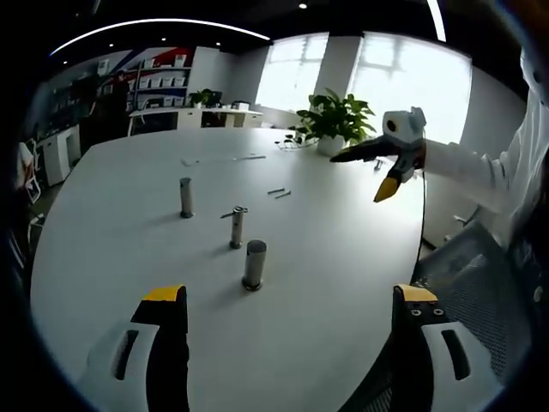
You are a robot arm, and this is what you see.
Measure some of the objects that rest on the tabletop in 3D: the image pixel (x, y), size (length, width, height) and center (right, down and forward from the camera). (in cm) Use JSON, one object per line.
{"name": "metal cylinder", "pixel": [256, 252], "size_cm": [2.0, 1.7, 6.5], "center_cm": [-2.3, 6.8, 18.9]}

